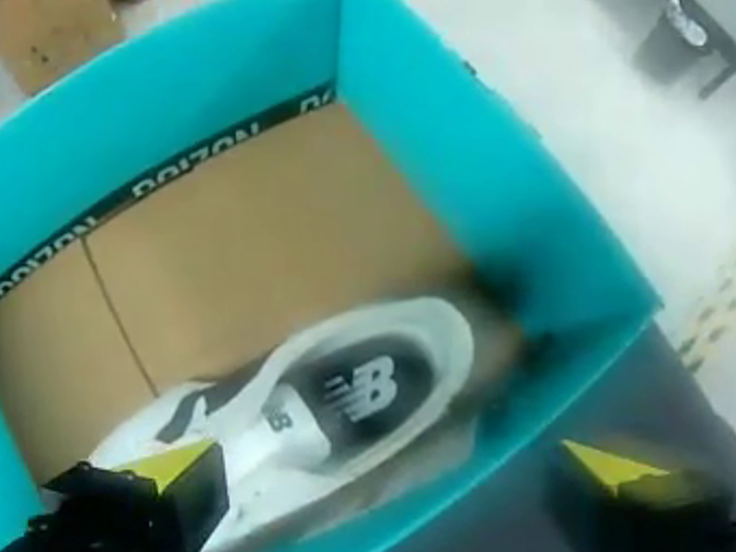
Input: Which would the camera see as farther away: the spot at pixel column 555, row 85 or the spot at pixel column 299, row 343? Tell me briefly.
Output: The spot at pixel column 555, row 85 is further.
Input: Any idea how far the spot at pixel column 695, row 321 is from the spot at pixel column 360, row 115? Tell me briefly.
Output: Best guess: 142.9 centimetres.
Input: Find the depth of the spot at pixel column 724, row 468. Tell me briefly.
Output: Maybe 32.4 centimetres.
Input: quick check: the spot at pixel column 403, row 165 or the spot at pixel column 466, row 206 closer to cam? Tell me briefly.
Output: The spot at pixel column 466, row 206 is nearer.
Input: What's the distance between the spot at pixel column 403, row 165 and the spot at pixel column 299, row 343? Tell me briefly.
Output: About 18.0 centimetres, straight-line.
Input: Check the photo: how much farther is the spot at pixel column 695, row 321 than the spot at pixel column 360, row 115? Tell me briefly.
Output: 86.6 centimetres farther.
